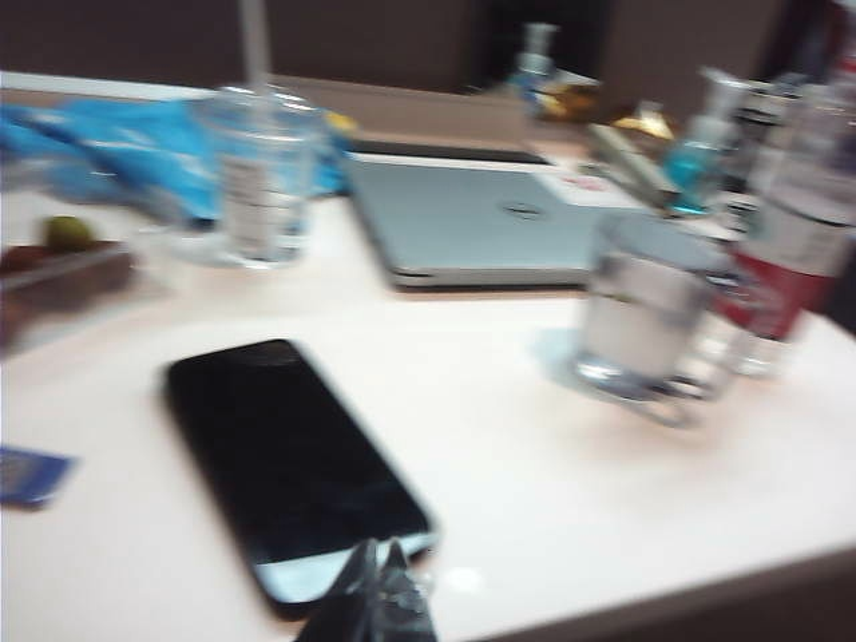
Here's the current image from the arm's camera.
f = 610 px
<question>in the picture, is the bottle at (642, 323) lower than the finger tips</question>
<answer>No.</answer>
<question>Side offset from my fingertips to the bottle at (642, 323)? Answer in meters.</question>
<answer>Right 0.130 m.</answer>
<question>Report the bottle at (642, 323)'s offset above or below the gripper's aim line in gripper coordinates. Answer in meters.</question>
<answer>Down 0.099 m.</answer>
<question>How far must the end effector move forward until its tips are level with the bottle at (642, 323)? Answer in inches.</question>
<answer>10.2 in.</answer>
